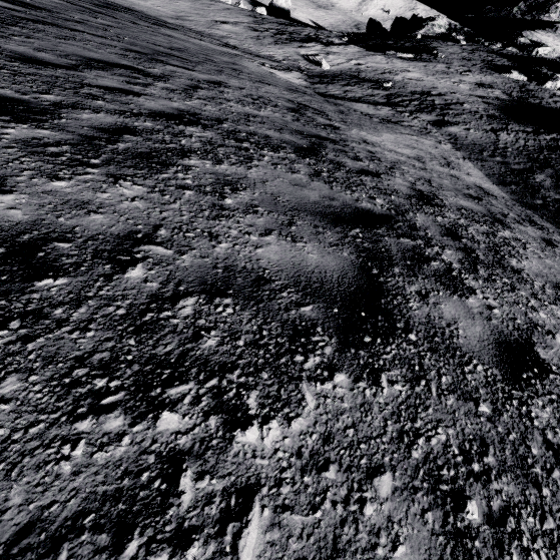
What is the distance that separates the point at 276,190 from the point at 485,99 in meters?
28.8

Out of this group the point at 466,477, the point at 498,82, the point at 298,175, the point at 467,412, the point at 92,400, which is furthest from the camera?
the point at 498,82

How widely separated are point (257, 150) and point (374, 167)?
2.72 m

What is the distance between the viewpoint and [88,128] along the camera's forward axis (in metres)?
3.15

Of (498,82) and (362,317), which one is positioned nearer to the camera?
(362,317)

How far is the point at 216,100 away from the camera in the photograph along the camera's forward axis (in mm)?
6426

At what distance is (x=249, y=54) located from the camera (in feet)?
63.1

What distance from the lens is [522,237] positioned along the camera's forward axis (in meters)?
5.83

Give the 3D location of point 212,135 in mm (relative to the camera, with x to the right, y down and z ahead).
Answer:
(-917, -1965, 4371)

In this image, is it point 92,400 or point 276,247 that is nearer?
point 92,400

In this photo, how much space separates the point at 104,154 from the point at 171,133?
130cm

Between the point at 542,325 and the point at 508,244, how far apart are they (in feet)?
8.58

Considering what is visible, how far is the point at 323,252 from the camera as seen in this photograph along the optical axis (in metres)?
2.59

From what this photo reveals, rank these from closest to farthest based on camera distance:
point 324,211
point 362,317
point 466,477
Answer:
1. point 466,477
2. point 362,317
3. point 324,211

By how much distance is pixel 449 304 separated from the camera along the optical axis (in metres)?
2.56

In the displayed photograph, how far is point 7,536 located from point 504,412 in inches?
83.0

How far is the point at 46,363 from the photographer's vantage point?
1.17 m

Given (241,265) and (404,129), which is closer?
(241,265)

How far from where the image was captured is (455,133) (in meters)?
16.1

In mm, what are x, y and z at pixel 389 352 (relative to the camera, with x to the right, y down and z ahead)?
(624, 413, 1838)

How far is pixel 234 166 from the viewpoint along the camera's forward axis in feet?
11.9

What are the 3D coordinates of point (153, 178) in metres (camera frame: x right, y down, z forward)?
(-1.07, -0.85, 2.70)

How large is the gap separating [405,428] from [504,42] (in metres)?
59.6
